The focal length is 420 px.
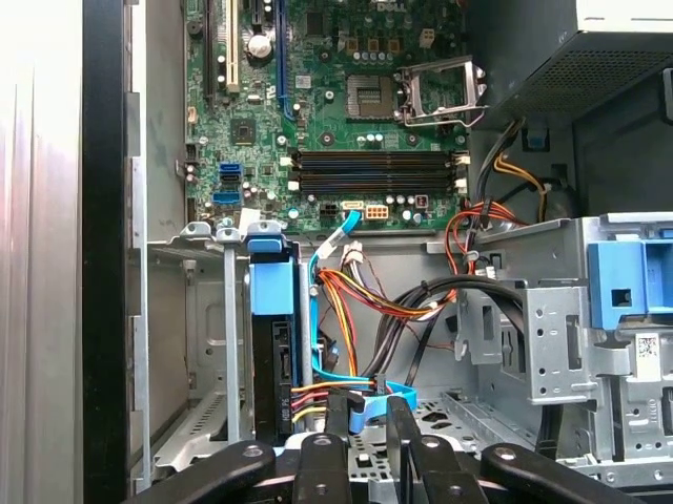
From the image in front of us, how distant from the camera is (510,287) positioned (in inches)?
12.09

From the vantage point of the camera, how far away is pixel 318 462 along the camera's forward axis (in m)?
0.101

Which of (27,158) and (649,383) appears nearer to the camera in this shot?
(649,383)

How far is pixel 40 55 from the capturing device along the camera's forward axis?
375 millimetres

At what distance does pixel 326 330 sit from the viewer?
378 millimetres

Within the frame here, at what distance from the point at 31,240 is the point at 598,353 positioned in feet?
1.452

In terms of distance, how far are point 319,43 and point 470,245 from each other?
228 millimetres

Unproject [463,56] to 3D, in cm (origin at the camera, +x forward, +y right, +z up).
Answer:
(36.3, 11.2, 17.7)

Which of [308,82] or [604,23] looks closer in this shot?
[604,23]

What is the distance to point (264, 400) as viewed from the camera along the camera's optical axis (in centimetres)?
21.8

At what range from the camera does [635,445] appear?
224 mm

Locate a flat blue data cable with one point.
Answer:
[398, 400]

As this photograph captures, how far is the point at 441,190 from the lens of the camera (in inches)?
14.67

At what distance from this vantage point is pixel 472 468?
115 mm

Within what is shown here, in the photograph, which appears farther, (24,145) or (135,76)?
(24,145)

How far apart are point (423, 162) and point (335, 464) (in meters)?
0.312

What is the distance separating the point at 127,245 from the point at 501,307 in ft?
0.763

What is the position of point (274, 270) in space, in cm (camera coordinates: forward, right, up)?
(21.8, -3.2, -0.7)
